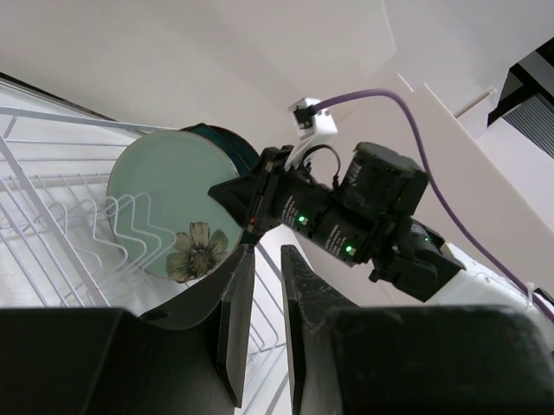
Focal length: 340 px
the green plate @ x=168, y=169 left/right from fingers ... 5.7 in left
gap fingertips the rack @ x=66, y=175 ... 17.5 in
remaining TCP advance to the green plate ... 10.0 in
